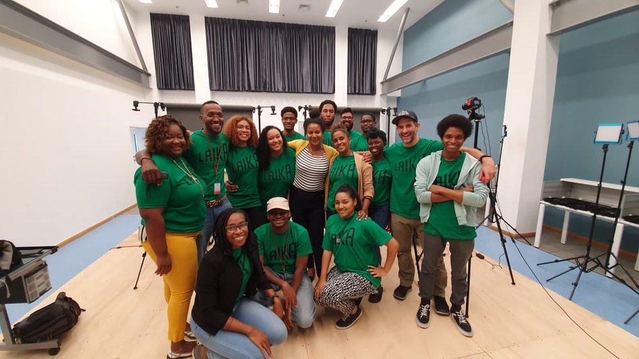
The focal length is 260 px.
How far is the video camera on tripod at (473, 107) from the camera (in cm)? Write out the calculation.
Opposite edges: (468, 98), (483, 119)
Physical size ≈ 31.1 cm
Size in the image = √((483 − 468)² + (119 − 98)²) = 26 px
Depth = focal length × physical size / size in the image = 260 × 31.1 / 26 = 311.0 cm
